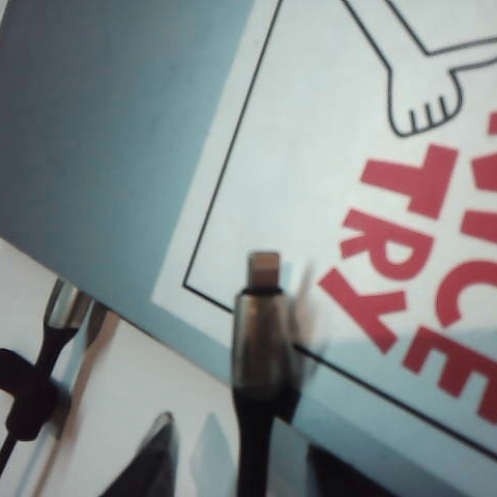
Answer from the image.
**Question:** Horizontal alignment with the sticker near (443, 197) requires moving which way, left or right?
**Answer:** right

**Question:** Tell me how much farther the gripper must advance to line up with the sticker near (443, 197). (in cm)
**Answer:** 0.9

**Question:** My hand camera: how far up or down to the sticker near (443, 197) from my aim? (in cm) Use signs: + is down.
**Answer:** -4.9

